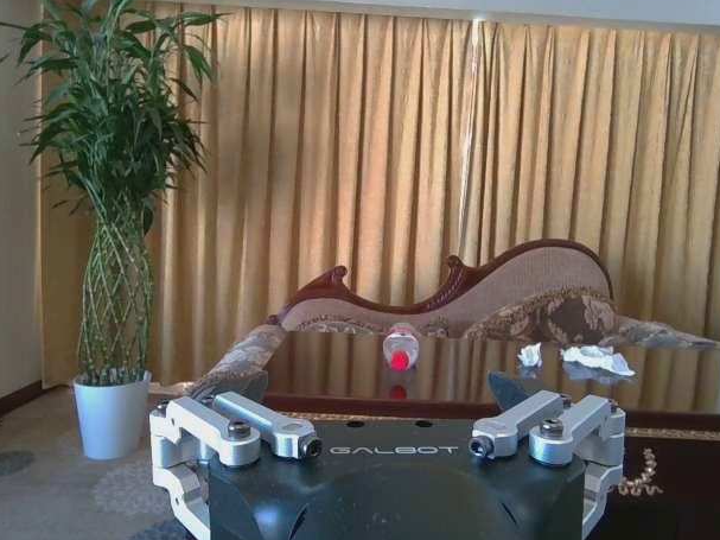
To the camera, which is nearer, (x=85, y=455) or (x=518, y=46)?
(x=85, y=455)

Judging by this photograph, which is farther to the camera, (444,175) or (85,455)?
(444,175)

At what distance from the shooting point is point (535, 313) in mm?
2063

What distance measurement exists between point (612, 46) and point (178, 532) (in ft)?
10.91

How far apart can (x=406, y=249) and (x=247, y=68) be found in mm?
1424

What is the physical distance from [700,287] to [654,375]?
2.54 meters

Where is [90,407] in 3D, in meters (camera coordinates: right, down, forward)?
(-1.188, 0.608, 2.035)

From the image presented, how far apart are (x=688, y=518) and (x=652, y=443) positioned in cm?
14.2

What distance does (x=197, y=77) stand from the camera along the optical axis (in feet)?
8.11

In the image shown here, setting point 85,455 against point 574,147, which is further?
point 574,147

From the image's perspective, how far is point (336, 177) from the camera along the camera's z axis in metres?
2.82

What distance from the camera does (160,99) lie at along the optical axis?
84.13 inches

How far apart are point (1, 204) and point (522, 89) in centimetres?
301.7

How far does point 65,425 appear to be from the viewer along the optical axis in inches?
93.94

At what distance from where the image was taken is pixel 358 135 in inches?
109.63

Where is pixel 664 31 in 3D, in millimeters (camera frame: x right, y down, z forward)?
(1832, -1434, 2809)

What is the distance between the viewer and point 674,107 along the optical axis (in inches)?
112.57

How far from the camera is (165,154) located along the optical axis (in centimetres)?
206.4

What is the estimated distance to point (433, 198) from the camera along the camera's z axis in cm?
279.2

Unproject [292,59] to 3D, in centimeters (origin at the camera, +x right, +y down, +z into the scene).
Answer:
(-39.7, -123.6, 274.1)

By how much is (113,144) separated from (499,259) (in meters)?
1.84
